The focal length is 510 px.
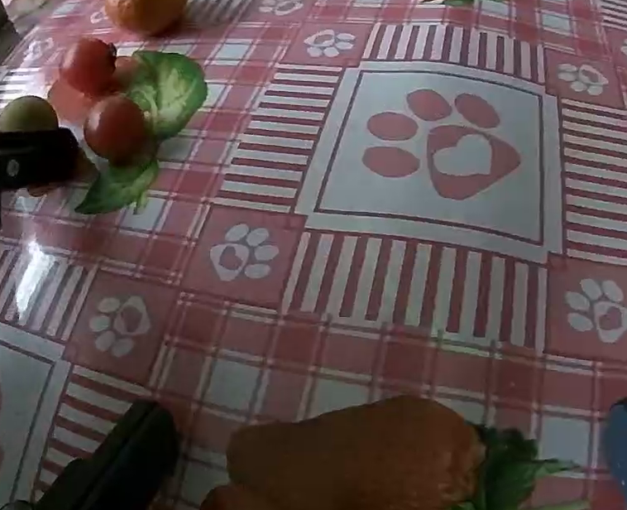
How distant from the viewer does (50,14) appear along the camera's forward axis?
0.792 ft

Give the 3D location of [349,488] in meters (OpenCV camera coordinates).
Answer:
(0.007, 0.051, 0.103)

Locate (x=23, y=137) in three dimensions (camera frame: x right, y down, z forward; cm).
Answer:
(-9.5, -3.8, 14.3)

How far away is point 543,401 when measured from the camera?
107 millimetres

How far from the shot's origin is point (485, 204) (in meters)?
0.14

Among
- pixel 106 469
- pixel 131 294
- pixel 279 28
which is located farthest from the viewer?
pixel 279 28

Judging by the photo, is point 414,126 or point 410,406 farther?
point 414,126

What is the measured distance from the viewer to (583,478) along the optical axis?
9.6 centimetres

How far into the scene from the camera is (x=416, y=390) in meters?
0.11

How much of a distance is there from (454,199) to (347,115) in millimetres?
47

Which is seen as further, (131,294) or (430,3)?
(430,3)

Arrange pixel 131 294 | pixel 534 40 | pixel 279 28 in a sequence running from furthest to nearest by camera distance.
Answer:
pixel 279 28 → pixel 534 40 → pixel 131 294

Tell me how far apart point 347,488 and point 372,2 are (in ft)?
0.60

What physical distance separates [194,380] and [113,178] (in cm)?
7.9

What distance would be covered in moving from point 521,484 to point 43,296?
14.3cm

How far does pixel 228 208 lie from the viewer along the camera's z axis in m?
0.15

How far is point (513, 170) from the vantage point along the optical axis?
0.14m

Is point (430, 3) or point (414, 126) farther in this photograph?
point (430, 3)

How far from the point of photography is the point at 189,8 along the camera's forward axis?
0.701ft

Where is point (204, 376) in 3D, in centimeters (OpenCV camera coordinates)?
(-2.8, 3.0, 12.3)

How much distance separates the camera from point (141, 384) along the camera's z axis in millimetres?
124

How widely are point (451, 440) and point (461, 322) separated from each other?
3.0cm

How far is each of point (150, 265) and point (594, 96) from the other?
15.8 cm
